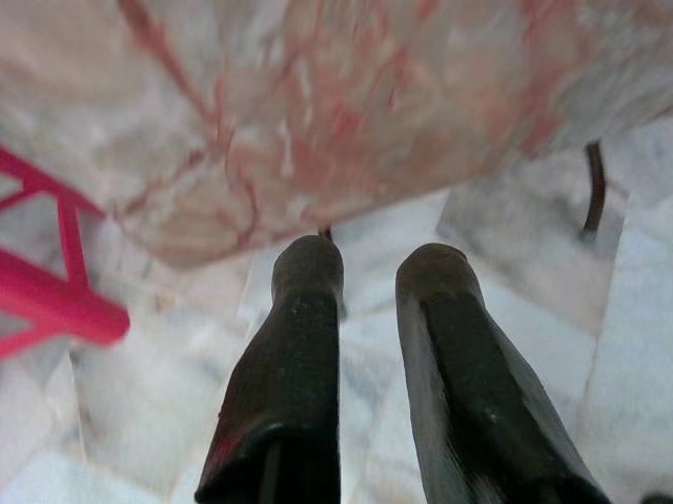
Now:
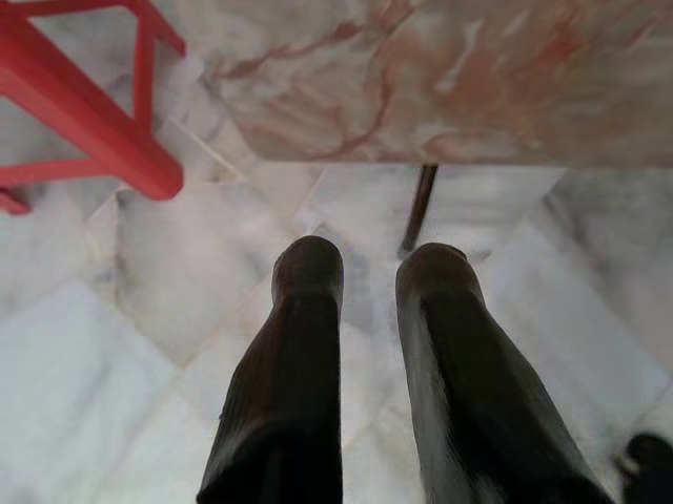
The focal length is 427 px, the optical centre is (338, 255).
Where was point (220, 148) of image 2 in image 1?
[155, 282]
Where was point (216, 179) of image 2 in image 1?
[158, 308]
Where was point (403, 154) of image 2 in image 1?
[289, 230]
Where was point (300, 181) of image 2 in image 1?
[231, 285]
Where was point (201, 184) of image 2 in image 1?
[146, 317]
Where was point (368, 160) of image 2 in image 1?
[264, 242]
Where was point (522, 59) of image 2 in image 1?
[328, 135]
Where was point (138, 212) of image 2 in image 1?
[92, 363]
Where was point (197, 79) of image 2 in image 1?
[120, 232]
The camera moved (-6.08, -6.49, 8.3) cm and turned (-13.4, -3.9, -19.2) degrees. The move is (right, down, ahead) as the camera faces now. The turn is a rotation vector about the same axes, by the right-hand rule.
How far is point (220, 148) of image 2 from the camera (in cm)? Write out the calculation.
Same point in image 1: (155, 282)
Lens distortion: small
Corrected for the turn = (155, 282) rotated by (13.4, 3.9, 19.2) degrees = (201, 126)
Shift in y = 126 - 148 = -22 px
Pixels from centre = 126 - 255 = -129 px
Depth = (focal length * move down - pixels from centre * move ahead) / shift = (427 * (-6.49) - (-129) * 8.3) / (-22) = (-2771.23 - (-1070.7)) / (-22) = -1700.53 / (-22) = 77.3 cm
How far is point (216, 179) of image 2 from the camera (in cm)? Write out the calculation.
Same point in image 1: (158, 308)
Lens distortion: small
Corrected for the turn = (158, 308) rotated by (13.4, 3.9, 19.2) degrees = (198, 153)
Shift in y = 153 - 179 = -26 px
Pixels from centre = 153 - 255 = -102 px
Depth = (focal length * move down - pixels from centre * move ahead) / shift = (427 * (-6.49) - (-102) * 8.3) / (-26) = (-2771.23 - (-846.6)) / (-26) = -1924.63 / (-26) = 74.0 cm
